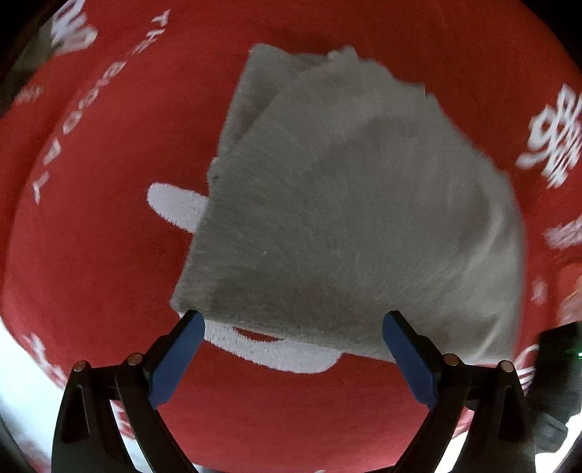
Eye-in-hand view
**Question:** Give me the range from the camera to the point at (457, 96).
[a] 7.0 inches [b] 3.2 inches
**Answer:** a

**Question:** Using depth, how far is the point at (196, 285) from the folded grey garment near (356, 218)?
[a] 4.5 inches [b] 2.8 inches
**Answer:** a

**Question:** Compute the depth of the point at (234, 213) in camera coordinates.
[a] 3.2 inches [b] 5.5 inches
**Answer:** b

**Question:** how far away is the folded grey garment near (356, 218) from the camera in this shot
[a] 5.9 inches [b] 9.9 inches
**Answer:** a

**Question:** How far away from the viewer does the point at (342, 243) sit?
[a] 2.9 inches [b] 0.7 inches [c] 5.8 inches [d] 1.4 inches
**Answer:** c

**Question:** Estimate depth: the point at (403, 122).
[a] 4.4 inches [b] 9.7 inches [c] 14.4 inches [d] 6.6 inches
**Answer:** d

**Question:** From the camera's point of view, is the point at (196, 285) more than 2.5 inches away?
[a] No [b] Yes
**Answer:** b

